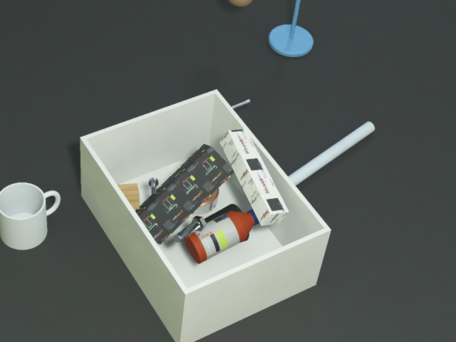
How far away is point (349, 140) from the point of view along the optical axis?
2151 mm

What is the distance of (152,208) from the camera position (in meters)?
1.868

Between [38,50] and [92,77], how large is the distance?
149mm

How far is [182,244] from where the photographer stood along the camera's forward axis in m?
1.951

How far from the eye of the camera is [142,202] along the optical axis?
6.594 feet

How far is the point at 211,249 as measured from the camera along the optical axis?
1.829 meters

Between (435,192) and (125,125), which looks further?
(435,192)

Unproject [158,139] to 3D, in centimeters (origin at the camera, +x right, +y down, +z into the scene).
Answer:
(-13.9, -6.3, 200.3)

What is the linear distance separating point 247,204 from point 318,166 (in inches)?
7.06

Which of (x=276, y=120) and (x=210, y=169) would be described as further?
(x=276, y=120)

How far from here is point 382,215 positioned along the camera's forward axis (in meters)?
2.052

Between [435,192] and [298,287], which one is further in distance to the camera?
[435,192]

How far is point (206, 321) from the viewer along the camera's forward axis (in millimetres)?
1782

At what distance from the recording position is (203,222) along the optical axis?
1.824 meters

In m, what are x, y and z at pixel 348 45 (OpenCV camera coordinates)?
(0.288, -0.298, 2.394)

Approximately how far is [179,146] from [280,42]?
0.450 metres

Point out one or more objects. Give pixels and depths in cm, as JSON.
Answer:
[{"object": "block", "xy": [131, 194], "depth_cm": 189.8}]

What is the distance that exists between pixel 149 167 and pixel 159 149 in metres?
0.047
